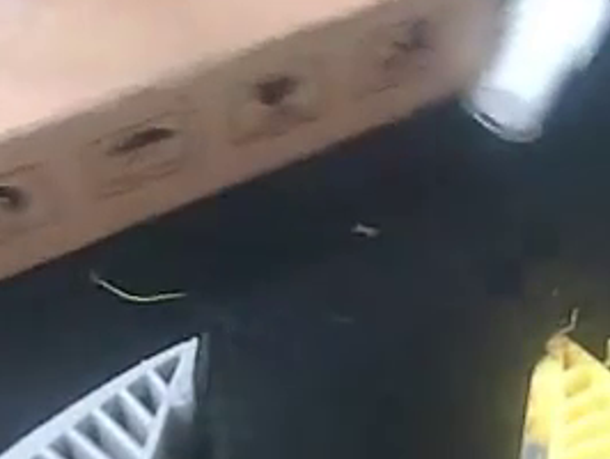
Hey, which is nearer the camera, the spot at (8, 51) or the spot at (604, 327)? The spot at (604, 327)
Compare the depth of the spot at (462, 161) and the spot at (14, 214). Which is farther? The spot at (462, 161)
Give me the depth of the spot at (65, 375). 233 mm
